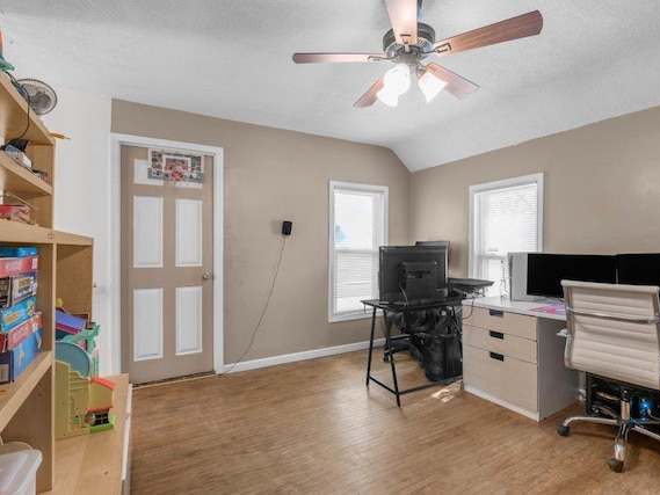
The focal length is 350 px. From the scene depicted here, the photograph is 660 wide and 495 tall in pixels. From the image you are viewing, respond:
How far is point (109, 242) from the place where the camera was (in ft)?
9.83

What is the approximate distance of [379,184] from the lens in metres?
4.46

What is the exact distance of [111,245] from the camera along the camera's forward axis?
302 cm

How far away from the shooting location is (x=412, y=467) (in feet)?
6.65

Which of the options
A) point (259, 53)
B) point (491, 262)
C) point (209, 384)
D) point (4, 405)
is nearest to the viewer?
point (4, 405)

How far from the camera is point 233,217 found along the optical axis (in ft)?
11.6

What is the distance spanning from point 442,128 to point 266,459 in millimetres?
3430

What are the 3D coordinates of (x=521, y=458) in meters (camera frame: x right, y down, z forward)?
(1.15, 1.27, 2.10)

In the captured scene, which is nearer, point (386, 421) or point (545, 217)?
point (386, 421)

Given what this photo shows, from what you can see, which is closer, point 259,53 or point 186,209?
point 259,53

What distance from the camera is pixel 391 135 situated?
4.06 m

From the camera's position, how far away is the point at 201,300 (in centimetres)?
344

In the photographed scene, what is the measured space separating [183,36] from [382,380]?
3.12 meters

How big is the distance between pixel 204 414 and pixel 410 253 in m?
2.07

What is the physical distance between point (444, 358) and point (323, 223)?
191cm

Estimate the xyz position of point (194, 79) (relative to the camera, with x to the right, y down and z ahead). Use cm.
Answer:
(-104, -129, 270)

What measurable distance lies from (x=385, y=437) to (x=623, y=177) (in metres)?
2.67

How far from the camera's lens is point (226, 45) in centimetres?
224

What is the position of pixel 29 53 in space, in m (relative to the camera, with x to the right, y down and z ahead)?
(-1.99, -1.28, 2.35)

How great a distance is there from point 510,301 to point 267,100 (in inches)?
108

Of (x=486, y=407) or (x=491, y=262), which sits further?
(x=491, y=262)

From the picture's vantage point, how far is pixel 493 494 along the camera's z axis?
1807 mm

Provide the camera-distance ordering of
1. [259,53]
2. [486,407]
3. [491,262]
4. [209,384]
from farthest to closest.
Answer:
[491,262] > [209,384] > [486,407] > [259,53]
